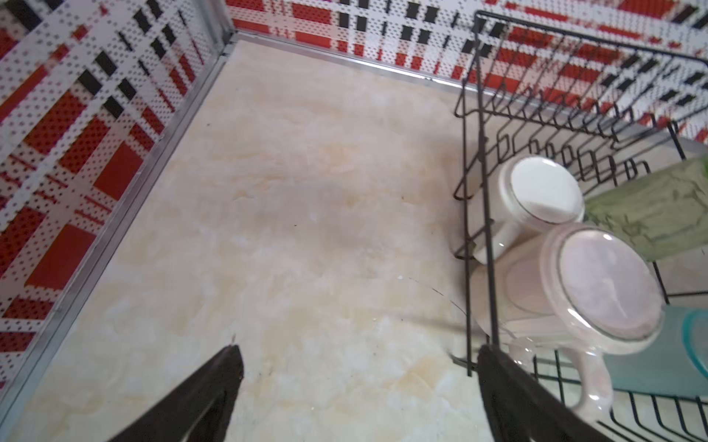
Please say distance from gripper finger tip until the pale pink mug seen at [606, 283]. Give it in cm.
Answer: around 18.5 centimeters
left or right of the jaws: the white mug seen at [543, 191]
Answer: right
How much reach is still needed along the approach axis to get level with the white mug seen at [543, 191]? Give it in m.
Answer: around 0.158 meters
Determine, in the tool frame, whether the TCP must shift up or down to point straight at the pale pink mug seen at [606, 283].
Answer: down
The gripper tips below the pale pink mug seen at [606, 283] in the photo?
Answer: yes
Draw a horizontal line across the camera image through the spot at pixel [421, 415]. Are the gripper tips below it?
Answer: no
